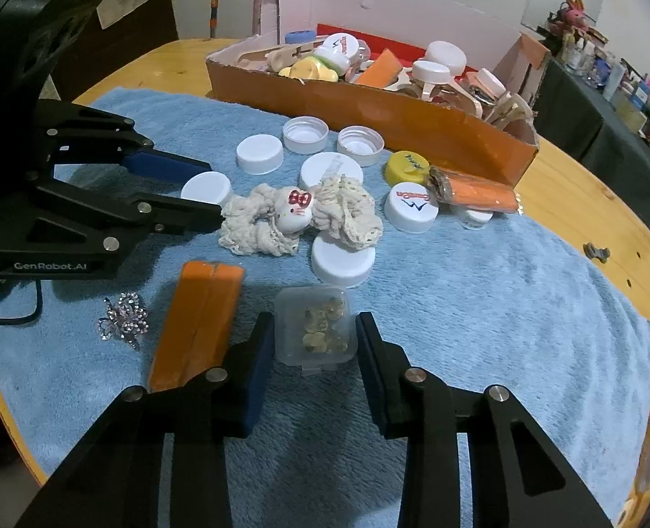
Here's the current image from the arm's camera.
How much distance separates the camera from the point at (186, 133)? In cm, please. Just the number.
Answer:
19.3
From this vantage point, how far off is the white cap at (206, 187)? In cm, please. Just the number.
Answer:
14.8
Seen from the camera, which is farther off, the point at (299, 234) or the yellow cap at (405, 167)?
Answer:
yellow cap at (405, 167)
Need depth of the sparkly brooch at (124, 321) from the camera. In cm, please. Just the number.
Answer:
10.5
Would the cat charm at (300, 216) be more than 8 cm from the camera in this shot? True or false?
Answer:
True
How far away does the point at (408, 272) sit from the point where this was shot? In cm, please. Just the number.
Answer:
14.4
How far from the white cap at (206, 187) is the orange wrapped roll at (472, 191)? In cm, please. Just the number.
Answer:
15.4
distance the cat charm at (300, 216) and the orange packet at (197, 323)
In cm, please. Just the number.
Answer:
6.4
